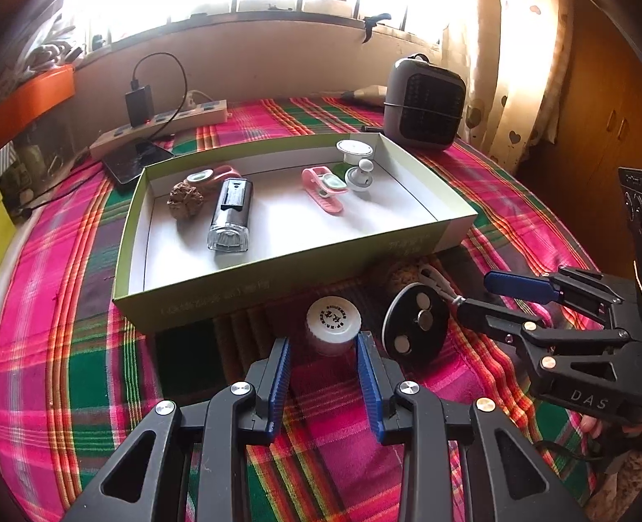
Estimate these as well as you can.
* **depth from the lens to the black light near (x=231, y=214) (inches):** 6
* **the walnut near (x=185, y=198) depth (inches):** 6
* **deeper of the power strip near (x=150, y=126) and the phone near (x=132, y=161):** power strip
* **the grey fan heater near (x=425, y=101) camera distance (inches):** 11
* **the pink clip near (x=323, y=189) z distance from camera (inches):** 8
